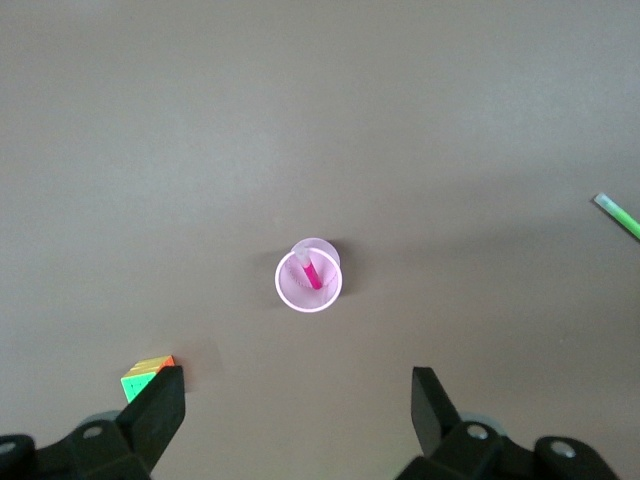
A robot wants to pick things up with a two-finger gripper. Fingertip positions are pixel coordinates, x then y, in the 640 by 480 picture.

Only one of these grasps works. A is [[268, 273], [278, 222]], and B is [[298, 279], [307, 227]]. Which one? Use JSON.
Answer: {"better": "B", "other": "slips"}

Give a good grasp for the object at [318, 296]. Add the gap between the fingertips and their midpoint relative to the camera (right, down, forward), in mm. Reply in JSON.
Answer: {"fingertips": [[302, 274], [319, 235]], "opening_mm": 60, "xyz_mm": [-16, 15, 543]}

